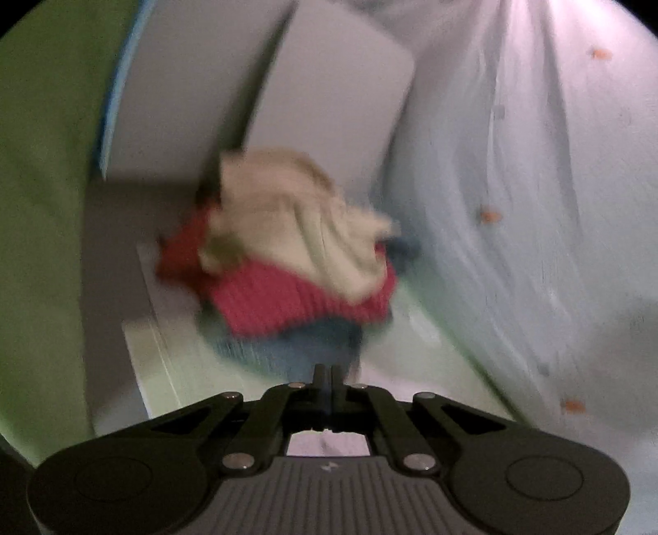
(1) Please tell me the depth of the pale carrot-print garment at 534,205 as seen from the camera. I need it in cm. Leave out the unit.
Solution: 52.9
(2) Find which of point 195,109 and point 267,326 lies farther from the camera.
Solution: point 195,109
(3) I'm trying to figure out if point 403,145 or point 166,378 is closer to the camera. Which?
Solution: point 166,378
